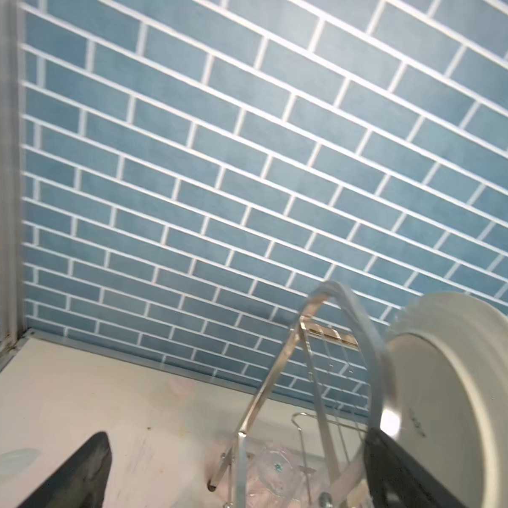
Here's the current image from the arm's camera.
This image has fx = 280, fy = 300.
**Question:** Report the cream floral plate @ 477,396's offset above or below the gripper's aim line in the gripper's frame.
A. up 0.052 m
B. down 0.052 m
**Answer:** B.

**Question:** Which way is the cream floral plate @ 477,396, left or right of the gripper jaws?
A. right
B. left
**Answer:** A.

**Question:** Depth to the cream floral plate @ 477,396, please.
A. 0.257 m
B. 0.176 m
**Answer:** B.

